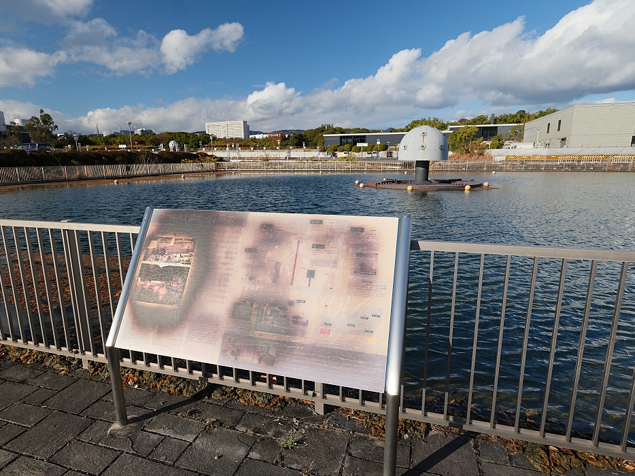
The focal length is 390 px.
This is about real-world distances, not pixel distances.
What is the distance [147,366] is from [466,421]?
9.14ft

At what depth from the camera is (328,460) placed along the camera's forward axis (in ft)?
8.95

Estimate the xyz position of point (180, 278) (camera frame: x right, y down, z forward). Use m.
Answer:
(-0.99, 0.29, 2.82)

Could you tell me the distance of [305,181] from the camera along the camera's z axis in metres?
46.6

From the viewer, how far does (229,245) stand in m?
2.80

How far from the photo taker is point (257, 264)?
8.78 ft

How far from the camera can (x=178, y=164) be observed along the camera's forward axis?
5916cm

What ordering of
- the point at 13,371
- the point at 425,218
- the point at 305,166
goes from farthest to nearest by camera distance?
the point at 305,166 → the point at 425,218 → the point at 13,371

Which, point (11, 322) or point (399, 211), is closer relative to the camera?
point (11, 322)

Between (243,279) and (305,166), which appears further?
(305,166)

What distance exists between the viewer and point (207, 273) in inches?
110

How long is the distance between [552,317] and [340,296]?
7.14m

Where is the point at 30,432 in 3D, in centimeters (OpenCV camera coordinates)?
(-224, 152, 302)

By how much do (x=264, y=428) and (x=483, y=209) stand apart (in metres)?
21.9

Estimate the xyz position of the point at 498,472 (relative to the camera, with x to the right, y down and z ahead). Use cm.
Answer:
(120, 155, 261)

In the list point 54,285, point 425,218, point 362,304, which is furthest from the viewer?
point 425,218

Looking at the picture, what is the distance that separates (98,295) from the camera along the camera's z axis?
3918 millimetres

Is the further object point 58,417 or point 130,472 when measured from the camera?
point 58,417

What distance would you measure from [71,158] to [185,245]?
55.2 m

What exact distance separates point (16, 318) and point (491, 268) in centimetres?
1063

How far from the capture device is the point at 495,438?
294cm

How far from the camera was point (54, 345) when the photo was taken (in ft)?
13.4

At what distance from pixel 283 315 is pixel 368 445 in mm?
1233
